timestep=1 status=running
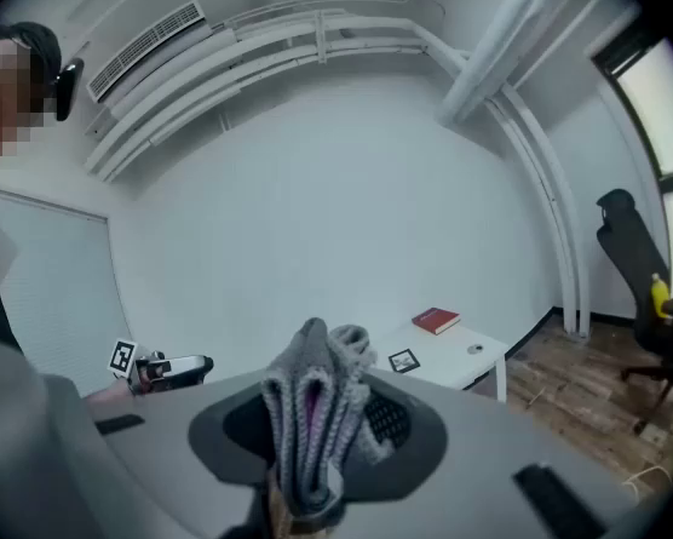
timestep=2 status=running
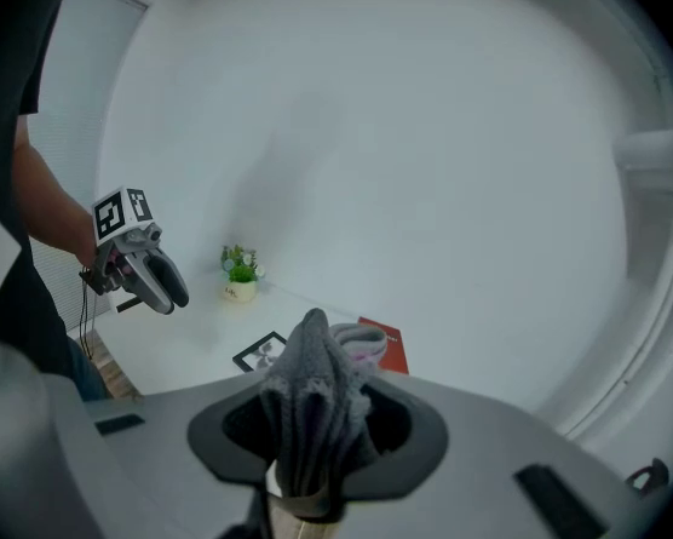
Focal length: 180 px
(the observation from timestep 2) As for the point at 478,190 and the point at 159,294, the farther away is the point at 478,190.
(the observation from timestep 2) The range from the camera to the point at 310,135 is 57.0 centimetres.
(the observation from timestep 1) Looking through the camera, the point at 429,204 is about 116.0 centimetres away.
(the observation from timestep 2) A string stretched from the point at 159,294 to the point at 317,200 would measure 56.1 centimetres.
